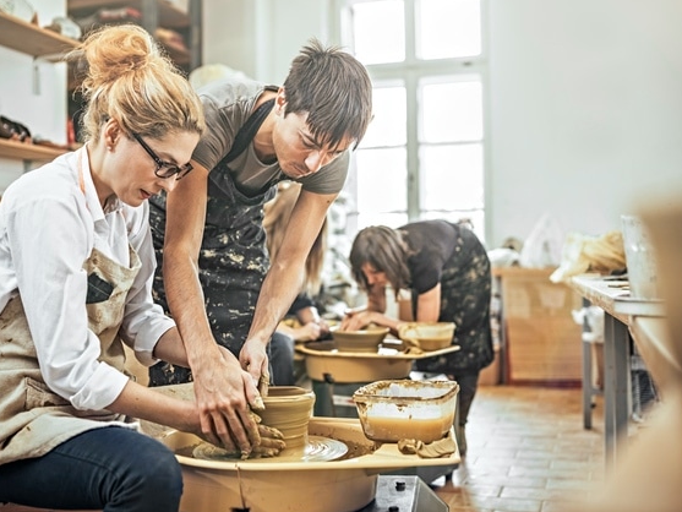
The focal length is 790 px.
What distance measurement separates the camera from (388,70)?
6050 millimetres

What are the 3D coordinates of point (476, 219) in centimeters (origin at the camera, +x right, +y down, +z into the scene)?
(100, -27, 584)

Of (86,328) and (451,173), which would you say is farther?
(451,173)

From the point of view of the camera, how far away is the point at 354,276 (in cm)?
325

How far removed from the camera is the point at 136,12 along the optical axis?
493 centimetres

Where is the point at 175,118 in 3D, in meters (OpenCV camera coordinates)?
(-0.29, -0.24, 1.38)

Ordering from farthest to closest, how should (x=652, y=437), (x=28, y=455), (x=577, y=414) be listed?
(x=577, y=414) > (x=28, y=455) > (x=652, y=437)

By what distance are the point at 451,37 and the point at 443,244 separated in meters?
3.12

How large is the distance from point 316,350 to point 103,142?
5.16ft

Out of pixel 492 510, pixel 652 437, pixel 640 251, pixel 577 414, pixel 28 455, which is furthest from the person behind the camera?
pixel 577 414

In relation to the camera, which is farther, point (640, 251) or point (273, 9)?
point (273, 9)

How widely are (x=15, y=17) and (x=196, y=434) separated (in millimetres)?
2794

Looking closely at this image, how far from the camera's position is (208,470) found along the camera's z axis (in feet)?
4.23

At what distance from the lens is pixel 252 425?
137cm

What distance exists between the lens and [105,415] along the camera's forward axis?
152 cm

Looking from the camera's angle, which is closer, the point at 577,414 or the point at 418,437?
the point at 418,437

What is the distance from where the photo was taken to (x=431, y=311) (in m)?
3.15

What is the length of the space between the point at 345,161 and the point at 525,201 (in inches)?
152

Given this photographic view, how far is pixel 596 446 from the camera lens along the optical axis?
350 centimetres

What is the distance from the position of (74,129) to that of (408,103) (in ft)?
8.59

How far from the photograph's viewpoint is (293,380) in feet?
9.08

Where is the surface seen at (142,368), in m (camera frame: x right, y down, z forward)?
(-0.50, 0.28, 1.99)

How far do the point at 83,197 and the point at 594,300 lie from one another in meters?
1.38
